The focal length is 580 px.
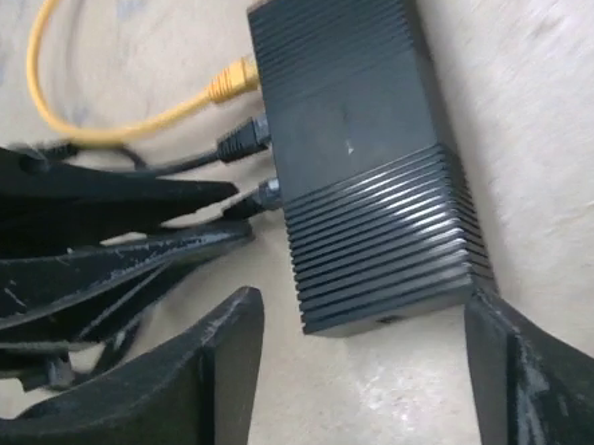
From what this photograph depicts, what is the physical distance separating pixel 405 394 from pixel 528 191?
0.09 metres

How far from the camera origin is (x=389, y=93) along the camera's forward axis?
0.21m

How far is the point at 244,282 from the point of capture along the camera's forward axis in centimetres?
26.8

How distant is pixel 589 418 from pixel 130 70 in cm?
31.7

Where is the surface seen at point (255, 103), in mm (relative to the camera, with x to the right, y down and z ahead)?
(-19, -56, 283)

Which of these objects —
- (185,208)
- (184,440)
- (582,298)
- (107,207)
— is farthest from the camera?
(185,208)

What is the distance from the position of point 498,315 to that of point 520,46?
0.401 feet

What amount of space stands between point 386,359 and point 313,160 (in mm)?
81

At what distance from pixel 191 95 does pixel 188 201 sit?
9.4 centimetres

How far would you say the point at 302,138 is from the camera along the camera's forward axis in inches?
8.88

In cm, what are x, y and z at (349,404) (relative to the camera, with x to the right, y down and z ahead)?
(2.1, 7.1, 22.6)

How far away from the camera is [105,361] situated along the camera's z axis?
30.6 centimetres

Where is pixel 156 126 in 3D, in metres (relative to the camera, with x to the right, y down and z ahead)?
(-0.072, -0.050, 0.315)

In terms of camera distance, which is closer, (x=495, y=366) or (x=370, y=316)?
(x=495, y=366)

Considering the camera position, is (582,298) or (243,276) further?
(243,276)

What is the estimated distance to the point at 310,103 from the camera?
0.23m

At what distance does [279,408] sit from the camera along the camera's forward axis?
246 millimetres

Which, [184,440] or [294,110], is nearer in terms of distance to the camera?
[184,440]

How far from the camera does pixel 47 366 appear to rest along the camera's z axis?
238 mm

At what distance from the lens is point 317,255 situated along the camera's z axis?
0.21m

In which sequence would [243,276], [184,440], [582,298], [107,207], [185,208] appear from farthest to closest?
[243,276] → [185,208] → [107,207] → [582,298] → [184,440]

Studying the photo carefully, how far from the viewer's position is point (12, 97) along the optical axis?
0.41 metres
